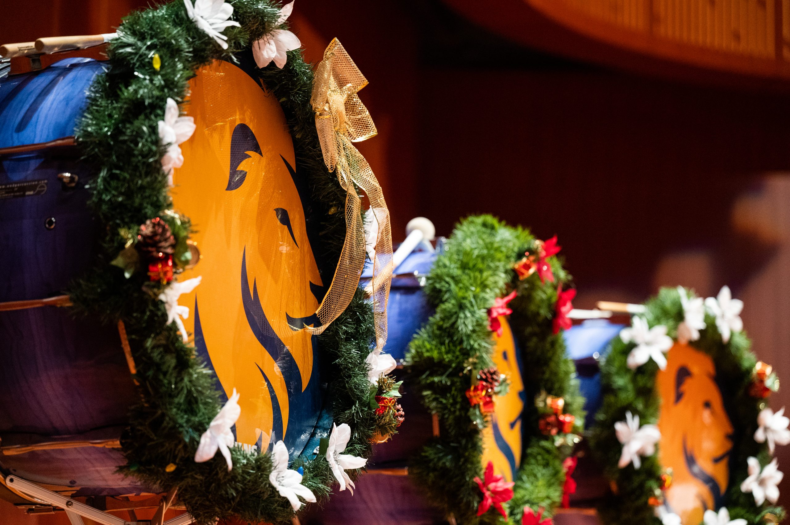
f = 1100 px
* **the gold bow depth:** 1.50 m
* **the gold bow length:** 0.43 m
